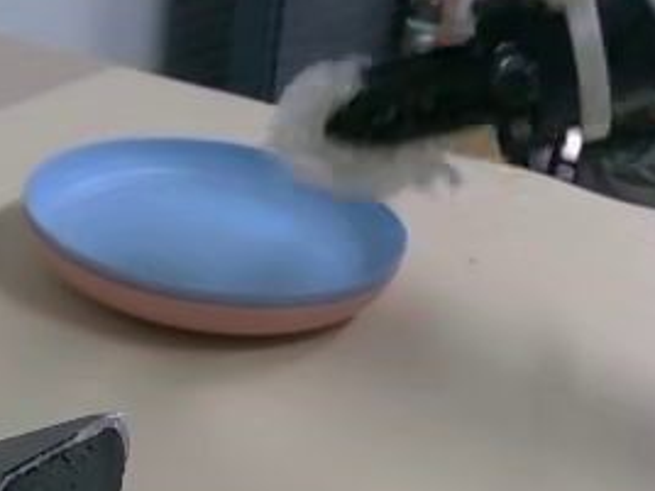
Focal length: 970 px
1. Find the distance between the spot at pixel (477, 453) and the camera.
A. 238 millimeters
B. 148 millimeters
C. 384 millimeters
C.
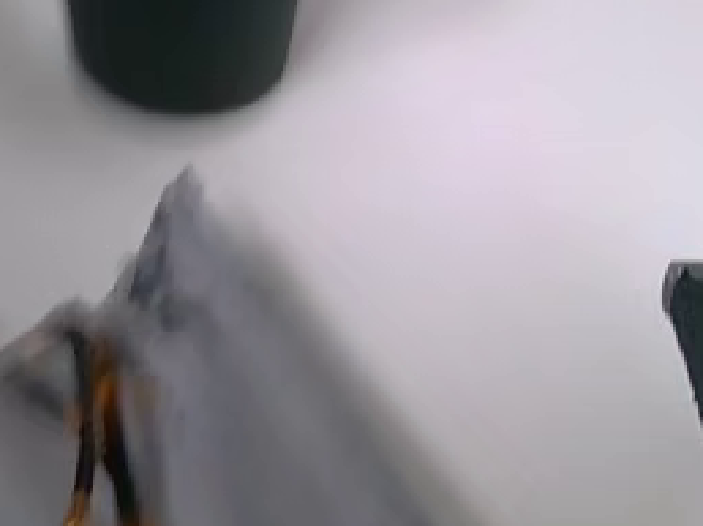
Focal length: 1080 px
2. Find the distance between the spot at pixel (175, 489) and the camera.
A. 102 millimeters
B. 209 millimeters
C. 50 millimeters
B.
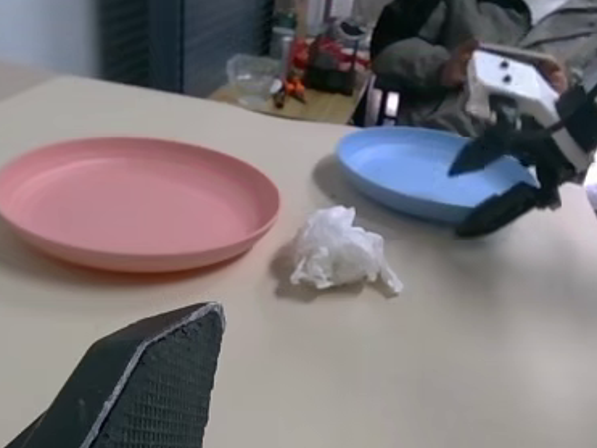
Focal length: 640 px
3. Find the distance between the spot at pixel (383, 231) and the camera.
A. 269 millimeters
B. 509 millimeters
B.
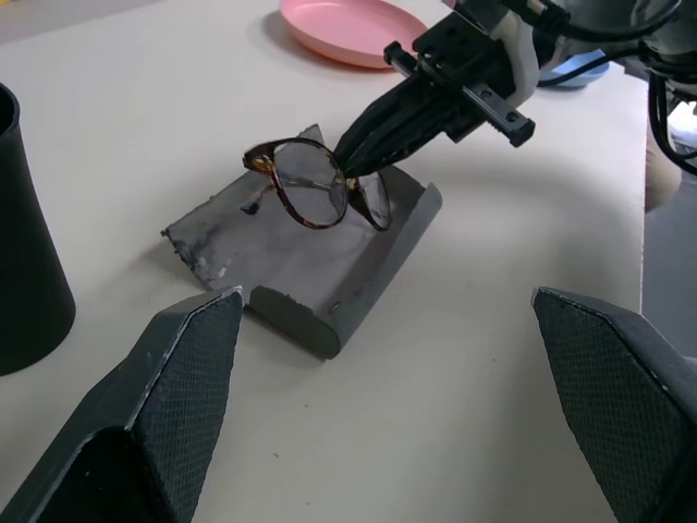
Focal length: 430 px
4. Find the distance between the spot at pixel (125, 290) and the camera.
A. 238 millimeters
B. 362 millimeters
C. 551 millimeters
A.
